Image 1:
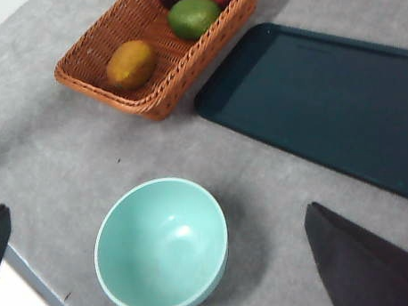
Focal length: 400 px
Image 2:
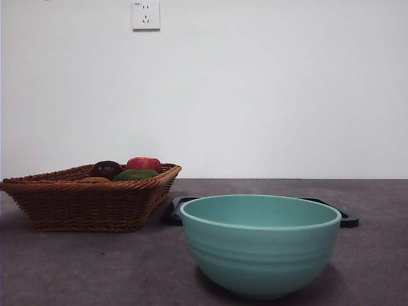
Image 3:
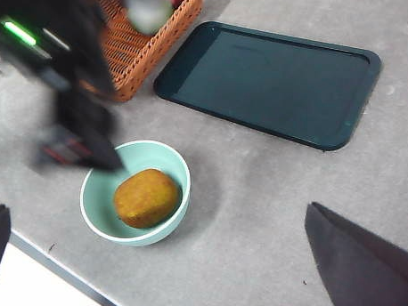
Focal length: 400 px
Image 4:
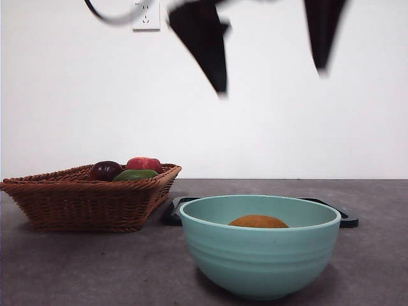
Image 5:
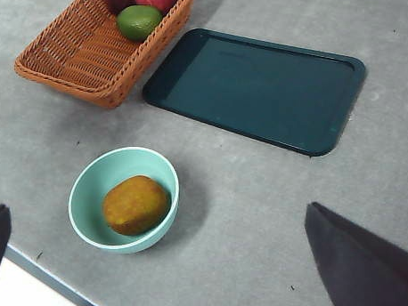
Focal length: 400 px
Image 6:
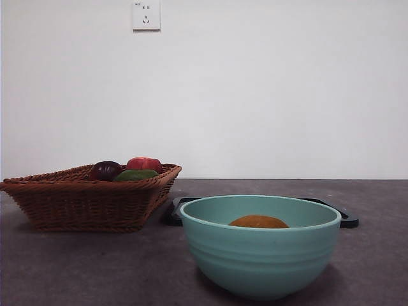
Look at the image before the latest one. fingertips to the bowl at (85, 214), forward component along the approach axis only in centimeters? Around 26.8 cm
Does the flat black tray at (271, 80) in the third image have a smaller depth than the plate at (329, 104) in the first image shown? No
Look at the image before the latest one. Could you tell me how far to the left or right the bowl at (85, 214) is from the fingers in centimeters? Left 8.0 cm
